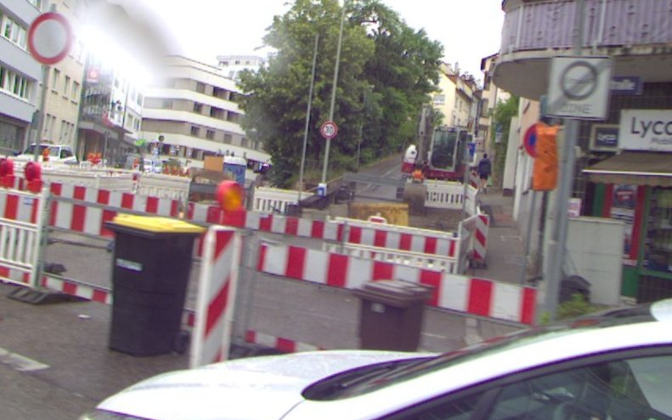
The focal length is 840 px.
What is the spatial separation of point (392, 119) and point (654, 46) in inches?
1577

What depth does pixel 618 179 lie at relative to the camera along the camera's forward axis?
13.9 metres

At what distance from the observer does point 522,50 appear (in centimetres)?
1552

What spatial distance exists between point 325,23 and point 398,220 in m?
19.2

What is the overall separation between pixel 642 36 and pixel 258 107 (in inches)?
1088

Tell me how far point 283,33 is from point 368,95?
508cm

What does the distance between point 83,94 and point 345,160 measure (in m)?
28.0

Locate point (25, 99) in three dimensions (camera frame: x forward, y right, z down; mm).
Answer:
(49134, -18423, -6333)

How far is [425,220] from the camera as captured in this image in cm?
2881

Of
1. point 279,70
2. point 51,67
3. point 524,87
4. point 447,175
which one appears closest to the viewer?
point 51,67

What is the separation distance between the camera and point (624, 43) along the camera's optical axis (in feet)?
46.0

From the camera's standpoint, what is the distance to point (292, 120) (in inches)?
1551

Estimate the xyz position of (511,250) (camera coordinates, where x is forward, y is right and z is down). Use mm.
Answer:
(22738, 4729, 1027)

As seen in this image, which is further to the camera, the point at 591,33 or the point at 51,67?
the point at 591,33

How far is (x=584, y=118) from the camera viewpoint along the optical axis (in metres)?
8.10

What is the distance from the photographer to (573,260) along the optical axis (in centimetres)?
1277

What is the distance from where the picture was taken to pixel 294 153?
42.2m

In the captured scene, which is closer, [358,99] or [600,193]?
[600,193]

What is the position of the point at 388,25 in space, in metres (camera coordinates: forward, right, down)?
(54.49, 3.43, -11.61)

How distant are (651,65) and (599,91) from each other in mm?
6527

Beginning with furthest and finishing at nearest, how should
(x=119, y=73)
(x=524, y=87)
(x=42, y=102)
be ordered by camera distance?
(x=119, y=73) > (x=42, y=102) > (x=524, y=87)

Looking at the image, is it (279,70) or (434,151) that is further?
(279,70)

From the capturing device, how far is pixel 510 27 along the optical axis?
15933mm
